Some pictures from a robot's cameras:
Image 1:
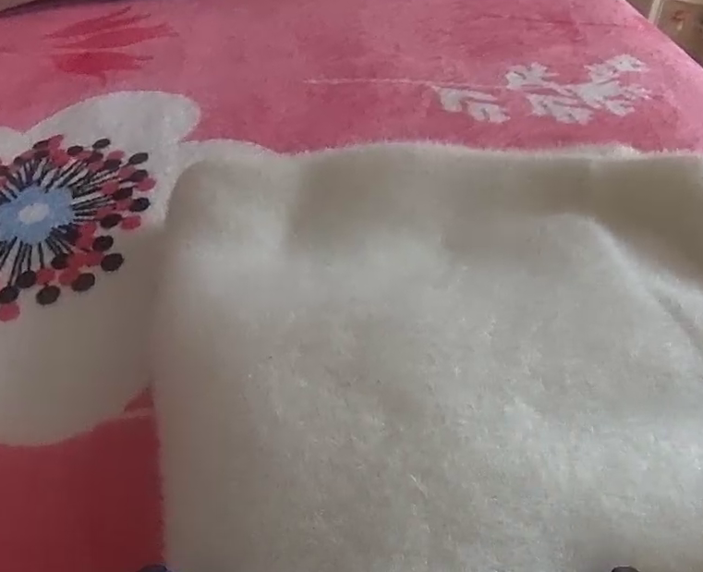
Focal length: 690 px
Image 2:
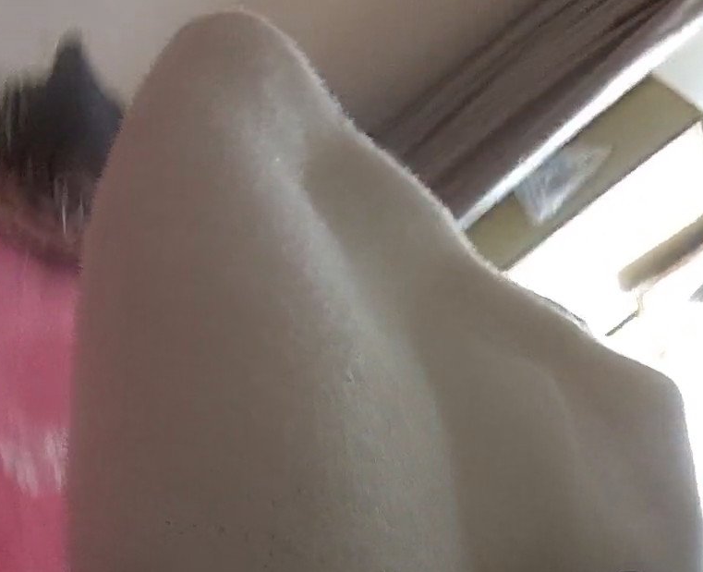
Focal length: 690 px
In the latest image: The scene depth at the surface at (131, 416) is 10.5 centimetres.
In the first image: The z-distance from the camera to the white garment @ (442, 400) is 17.0 centimetres.
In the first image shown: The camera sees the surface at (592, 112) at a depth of 38.7 centimetres.
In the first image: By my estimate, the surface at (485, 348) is 18.4 centimetres from the camera.
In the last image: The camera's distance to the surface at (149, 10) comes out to 146.6 centimetres.
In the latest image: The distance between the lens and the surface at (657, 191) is 197.0 centimetres.
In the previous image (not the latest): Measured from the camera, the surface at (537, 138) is 36.0 centimetres away.
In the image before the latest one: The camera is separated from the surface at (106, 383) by 24.5 centimetres.
